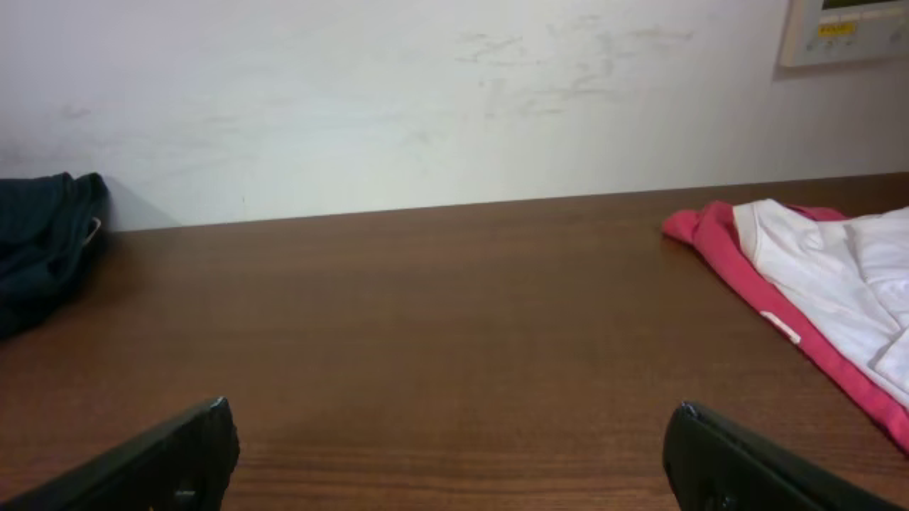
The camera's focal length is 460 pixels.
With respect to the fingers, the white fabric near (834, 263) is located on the right.
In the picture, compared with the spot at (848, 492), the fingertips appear higher.
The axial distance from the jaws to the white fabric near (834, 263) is 26.8 centimeters.
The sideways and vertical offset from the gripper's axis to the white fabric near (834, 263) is 31.3 centimeters right and 9.1 centimeters down.
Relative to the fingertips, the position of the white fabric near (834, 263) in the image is higher.
